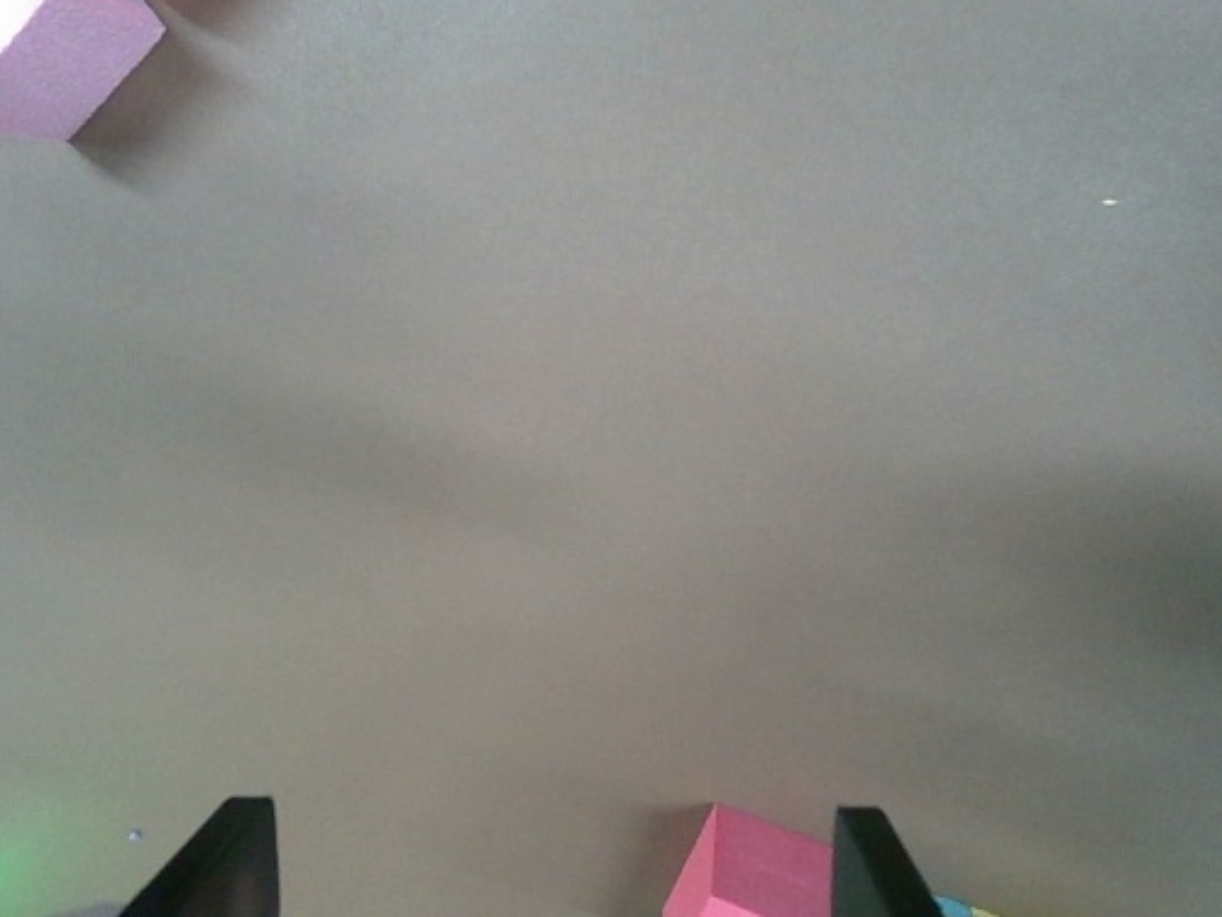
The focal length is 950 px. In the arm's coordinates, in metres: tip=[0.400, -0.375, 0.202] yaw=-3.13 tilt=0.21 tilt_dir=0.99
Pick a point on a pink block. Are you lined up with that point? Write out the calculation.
Pink block: at (8, 45)
Spot straight below the gripper: (654, 515)
Gap right in the picture ≈ -0.192 m
Gap up in the picture ≈ 0.164 m
Picture right, in the arm's axes = (cos(yaw), sin(yaw)) = (cos(-3.13), sin(-3.13)) = (-1.000, -0.012)
Picture up, in the arm's axes = (-sin(yaw), cos(yaw)) = (0.012, -1.000)
Move = gap right · picture right + gap up · picture up = -0.192 · (-1.000, -0.012) + 0.164 · (0.012, -1.000) = (0.194, -0.162) m
New position = tip + move = (0.400, -0.375) + (0.194, -0.162) = (0.594, -0.537) m
Length of the move = √(0.194² + (-0.162)²) = 0.253 m
Lined up (within 0.02 m)? 0.253 ≥ 0.02, so no
